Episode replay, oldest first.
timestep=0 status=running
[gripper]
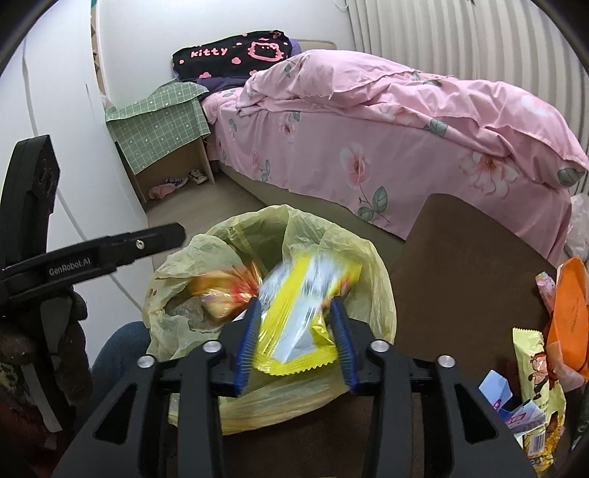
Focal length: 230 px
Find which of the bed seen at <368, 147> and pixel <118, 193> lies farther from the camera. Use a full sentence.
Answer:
Of the bed seen at <368, 147> and pixel <118, 193>, the more remote from the camera is pixel <118, 193>.
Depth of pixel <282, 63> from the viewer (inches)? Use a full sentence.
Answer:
From the viewpoint of this photo, pixel <282, 63> is 21.7 inches away.
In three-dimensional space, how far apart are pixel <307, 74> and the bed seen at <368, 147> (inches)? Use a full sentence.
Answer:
Between pixel <307, 74> and the bed seen at <368, 147>, the distance is 9.5 inches.
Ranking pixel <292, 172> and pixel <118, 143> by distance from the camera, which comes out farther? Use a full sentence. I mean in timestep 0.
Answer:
Measured from the camera, the farther of pixel <292, 172> and pixel <118, 143> is pixel <118, 143>.
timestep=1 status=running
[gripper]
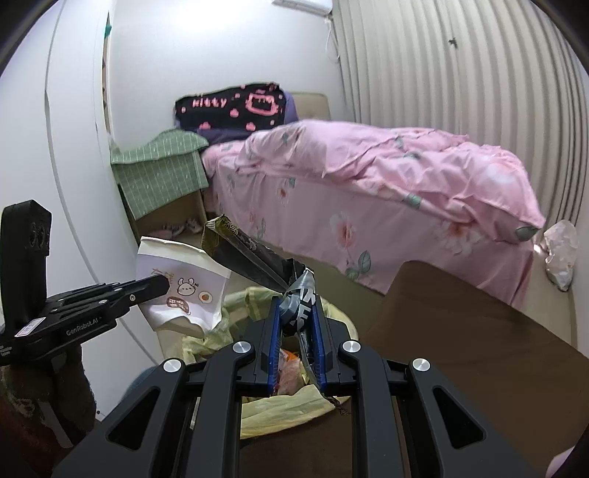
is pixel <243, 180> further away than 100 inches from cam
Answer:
no
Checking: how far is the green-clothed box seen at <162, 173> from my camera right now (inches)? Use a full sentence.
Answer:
The green-clothed box seen at <162, 173> appears at a camera distance of 50.2 inches.
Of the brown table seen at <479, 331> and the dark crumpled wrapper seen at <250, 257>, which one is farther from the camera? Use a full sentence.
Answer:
Comparing how far the dark crumpled wrapper seen at <250, 257> and the brown table seen at <479, 331> are from the camera, the farther is the brown table.
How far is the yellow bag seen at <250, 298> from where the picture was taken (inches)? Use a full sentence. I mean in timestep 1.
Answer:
Seen from the camera, the yellow bag seen at <250, 298> lies at a depth of 14.4 inches.
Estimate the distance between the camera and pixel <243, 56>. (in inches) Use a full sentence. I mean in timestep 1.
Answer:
Judging by eye, pixel <243, 56> is 60.2 inches from the camera.
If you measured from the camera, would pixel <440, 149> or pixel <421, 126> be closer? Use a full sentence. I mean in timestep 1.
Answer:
Out of pixel <440, 149> and pixel <421, 126>, closest to the camera is pixel <440, 149>.
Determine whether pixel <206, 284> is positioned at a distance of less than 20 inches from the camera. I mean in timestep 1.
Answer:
yes
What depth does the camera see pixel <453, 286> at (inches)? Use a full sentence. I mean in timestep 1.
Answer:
Seen from the camera, pixel <453, 286> lies at a depth of 12.4 inches.
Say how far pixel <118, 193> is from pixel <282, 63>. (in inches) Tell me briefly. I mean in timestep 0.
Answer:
The distance separating pixel <118, 193> and pixel <282, 63> is roughly 36.5 inches.
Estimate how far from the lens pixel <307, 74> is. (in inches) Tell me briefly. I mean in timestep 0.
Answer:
Measured from the camera, pixel <307, 74> is 17.3 inches away.
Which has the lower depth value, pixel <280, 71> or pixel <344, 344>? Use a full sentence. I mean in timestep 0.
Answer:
Between pixel <280, 71> and pixel <344, 344>, the one closer to the camera is pixel <344, 344>.
